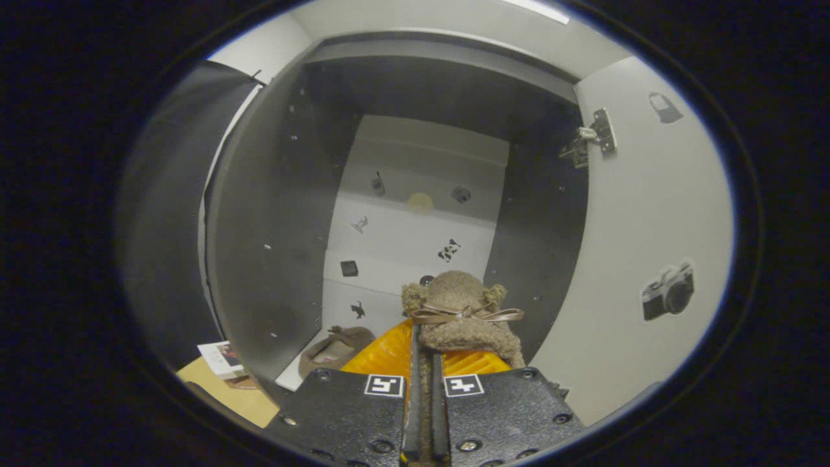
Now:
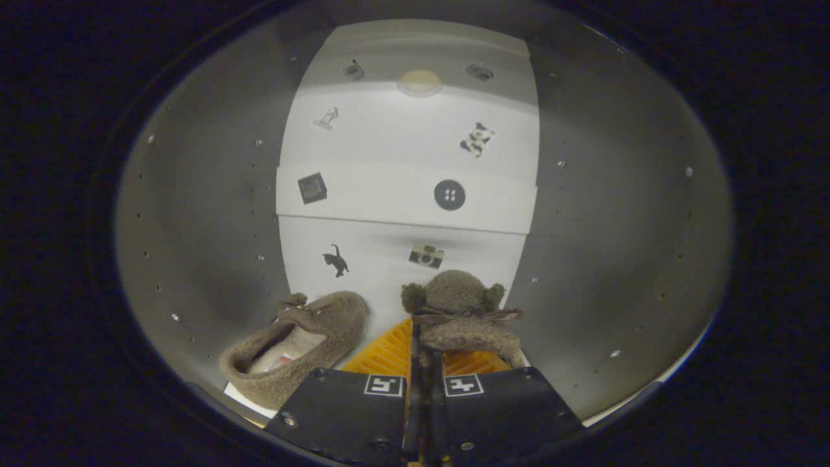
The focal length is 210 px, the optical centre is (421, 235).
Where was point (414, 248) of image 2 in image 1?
[404, 308]
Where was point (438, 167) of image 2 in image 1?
[423, 266]
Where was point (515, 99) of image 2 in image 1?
[481, 218]
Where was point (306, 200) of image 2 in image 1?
[344, 274]
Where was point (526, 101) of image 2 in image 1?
[488, 218]
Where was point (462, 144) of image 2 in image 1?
[439, 254]
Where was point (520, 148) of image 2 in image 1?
[476, 254]
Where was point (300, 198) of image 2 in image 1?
[341, 272]
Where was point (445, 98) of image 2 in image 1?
[434, 221]
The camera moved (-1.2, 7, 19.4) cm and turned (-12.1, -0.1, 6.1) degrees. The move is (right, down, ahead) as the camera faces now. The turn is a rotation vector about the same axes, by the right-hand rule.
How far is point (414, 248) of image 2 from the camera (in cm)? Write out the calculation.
Same point in image 1: (404, 308)
Lens distortion: too large to triangulate
Depth: about 25.0 cm
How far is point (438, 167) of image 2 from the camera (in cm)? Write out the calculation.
Same point in image 1: (423, 266)
Lens distortion: too large to triangulate
Depth: about 22.4 cm
